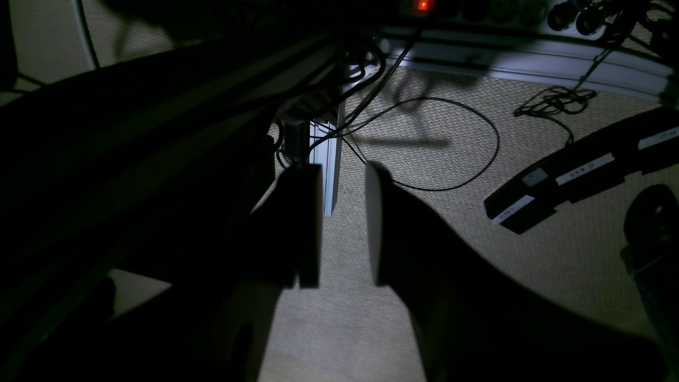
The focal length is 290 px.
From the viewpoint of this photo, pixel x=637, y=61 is 31.9 centimeters away.
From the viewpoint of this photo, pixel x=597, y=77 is 33.4 centimeters away.
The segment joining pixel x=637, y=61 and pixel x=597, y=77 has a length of 3.9 centimeters.
